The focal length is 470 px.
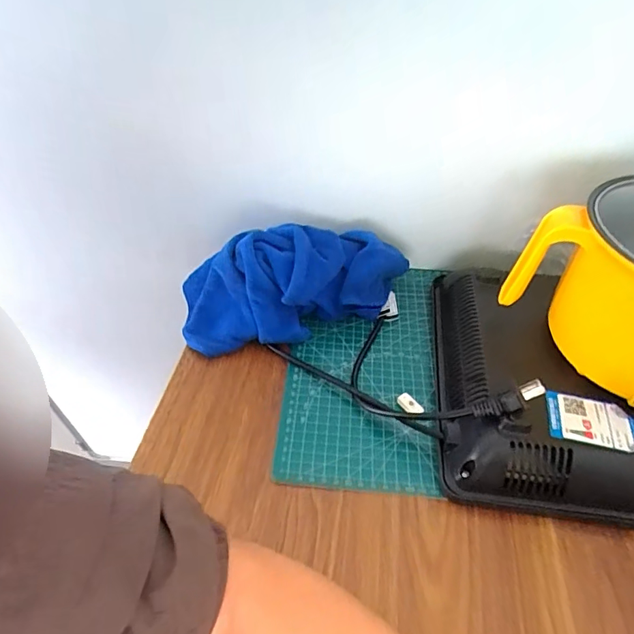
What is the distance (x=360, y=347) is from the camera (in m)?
0.497

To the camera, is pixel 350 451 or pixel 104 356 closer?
pixel 350 451

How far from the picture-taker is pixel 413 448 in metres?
0.412

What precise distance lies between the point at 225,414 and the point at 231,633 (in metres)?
0.223

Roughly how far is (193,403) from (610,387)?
360mm

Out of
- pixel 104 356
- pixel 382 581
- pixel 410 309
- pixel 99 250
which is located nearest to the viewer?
pixel 382 581

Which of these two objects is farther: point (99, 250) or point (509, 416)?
point (99, 250)

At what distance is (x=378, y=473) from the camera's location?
0.395 m

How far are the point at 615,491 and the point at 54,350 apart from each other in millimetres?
824

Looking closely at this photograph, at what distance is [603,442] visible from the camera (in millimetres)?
363

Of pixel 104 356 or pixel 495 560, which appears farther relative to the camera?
pixel 104 356

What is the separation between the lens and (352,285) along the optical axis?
19.67 inches

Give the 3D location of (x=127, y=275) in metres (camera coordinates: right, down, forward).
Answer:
(-0.284, -0.063, 0.712)

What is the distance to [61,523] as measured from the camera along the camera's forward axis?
189mm

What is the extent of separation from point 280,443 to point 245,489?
49mm

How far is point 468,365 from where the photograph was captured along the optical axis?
43.3 cm

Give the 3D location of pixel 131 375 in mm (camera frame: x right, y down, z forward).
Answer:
(-340, 107, 869)

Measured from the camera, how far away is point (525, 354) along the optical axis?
1.483ft

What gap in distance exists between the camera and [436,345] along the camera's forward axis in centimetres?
49.4

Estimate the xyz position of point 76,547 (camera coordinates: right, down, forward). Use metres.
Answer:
(-0.094, 0.090, 0.186)

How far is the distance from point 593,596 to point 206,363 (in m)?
0.372

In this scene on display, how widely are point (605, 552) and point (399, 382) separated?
208 mm

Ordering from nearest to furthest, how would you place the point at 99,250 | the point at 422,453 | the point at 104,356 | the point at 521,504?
1. the point at 521,504
2. the point at 422,453
3. the point at 99,250
4. the point at 104,356
